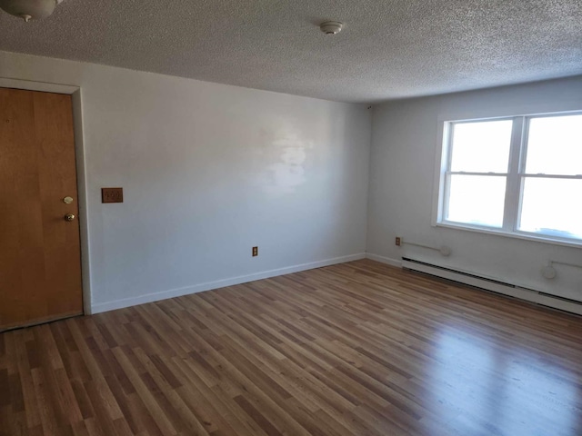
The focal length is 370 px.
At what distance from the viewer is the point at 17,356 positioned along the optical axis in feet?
8.96

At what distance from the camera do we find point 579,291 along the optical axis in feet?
12.0

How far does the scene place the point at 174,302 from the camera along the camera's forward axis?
12.7 feet

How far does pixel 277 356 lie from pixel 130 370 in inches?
41.1

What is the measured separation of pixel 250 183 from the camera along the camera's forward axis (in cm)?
441

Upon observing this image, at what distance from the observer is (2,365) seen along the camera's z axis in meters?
2.60

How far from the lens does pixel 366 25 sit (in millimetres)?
2287

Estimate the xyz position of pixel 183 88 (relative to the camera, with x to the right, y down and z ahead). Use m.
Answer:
(-1.10, -1.33, 3.79)

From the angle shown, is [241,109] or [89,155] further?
[241,109]

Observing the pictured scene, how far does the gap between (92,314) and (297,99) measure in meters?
3.34

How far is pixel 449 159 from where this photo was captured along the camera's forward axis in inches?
186

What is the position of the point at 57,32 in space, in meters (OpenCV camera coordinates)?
(-1.56, -1.25, 2.48)

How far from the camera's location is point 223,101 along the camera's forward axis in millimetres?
4070

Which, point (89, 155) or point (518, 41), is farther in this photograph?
point (89, 155)

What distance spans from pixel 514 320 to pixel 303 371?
7.33 ft

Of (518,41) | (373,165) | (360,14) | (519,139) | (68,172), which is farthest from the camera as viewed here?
(373,165)

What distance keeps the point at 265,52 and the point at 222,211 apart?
192cm

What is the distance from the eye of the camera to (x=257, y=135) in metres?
4.39

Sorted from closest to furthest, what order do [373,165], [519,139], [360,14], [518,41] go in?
[360,14] → [518,41] → [519,139] → [373,165]

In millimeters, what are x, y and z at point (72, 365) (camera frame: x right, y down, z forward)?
(-1553, 1049, 2625)

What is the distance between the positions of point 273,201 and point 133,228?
1693 mm

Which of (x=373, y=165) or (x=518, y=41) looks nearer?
(x=518, y=41)

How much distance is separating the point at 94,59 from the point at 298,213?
2.82 meters
